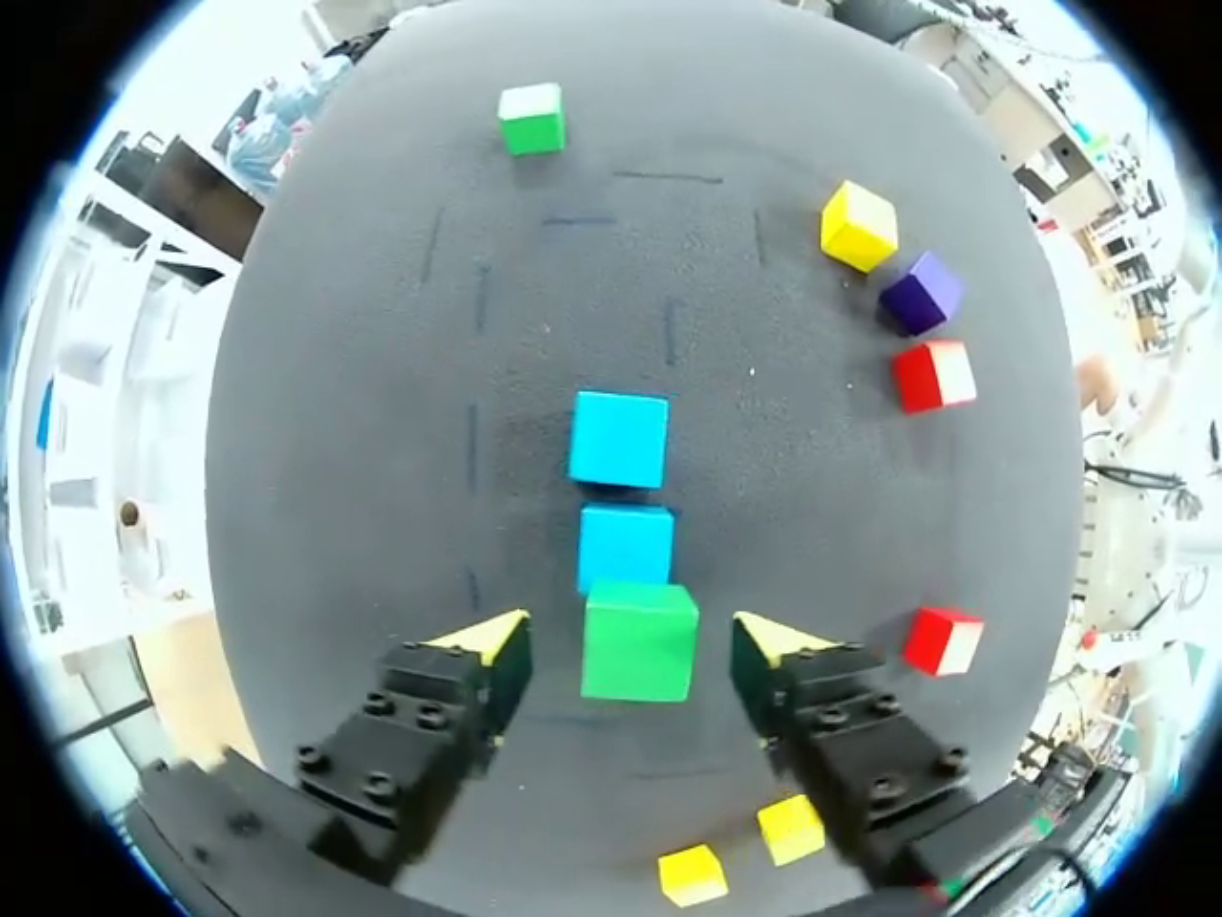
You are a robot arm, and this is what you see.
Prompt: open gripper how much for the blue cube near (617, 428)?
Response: 3.0cm

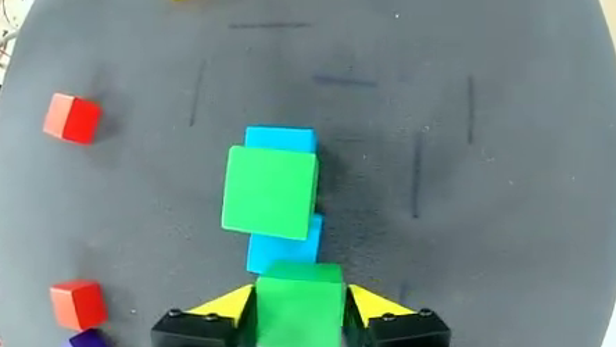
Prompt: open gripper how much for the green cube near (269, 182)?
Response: 3.0cm

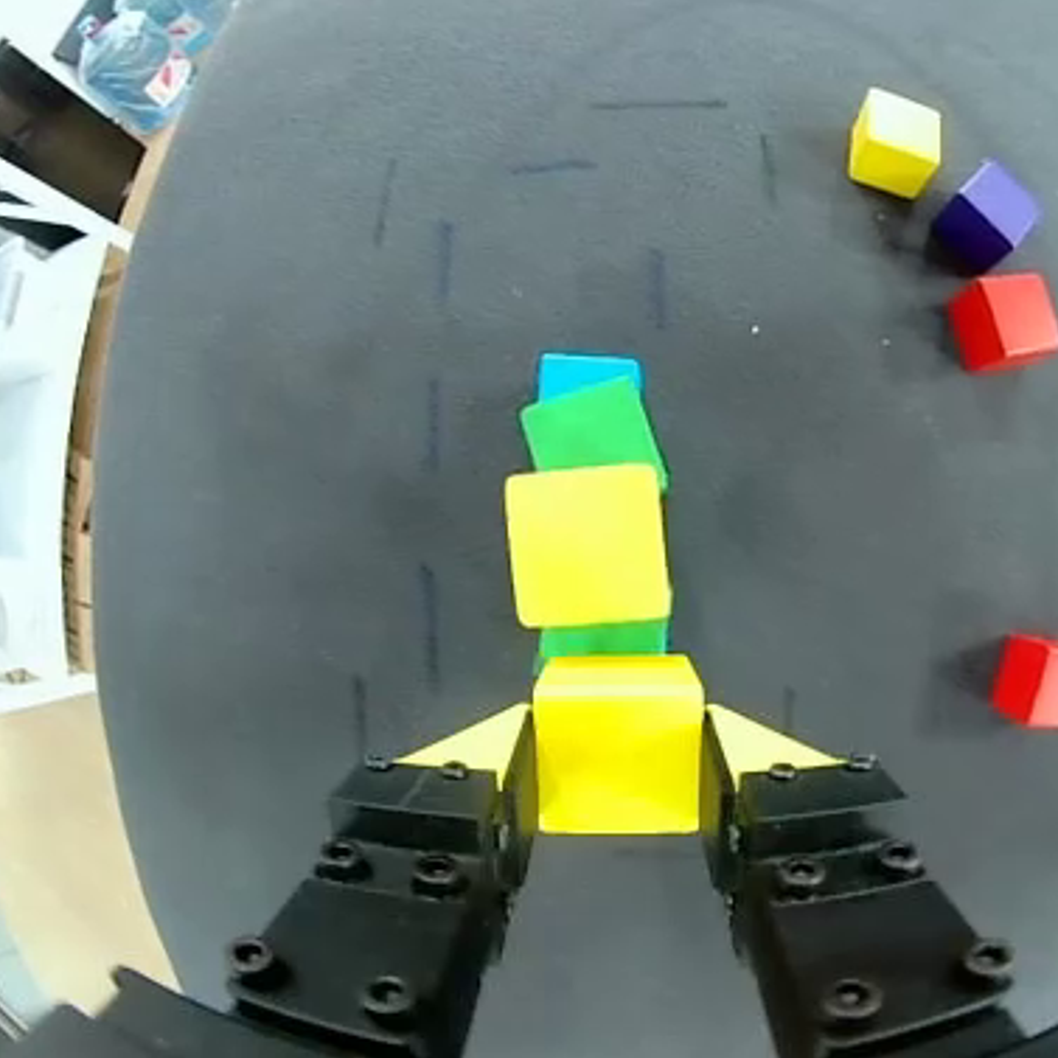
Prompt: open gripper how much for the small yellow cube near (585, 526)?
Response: 3.0cm

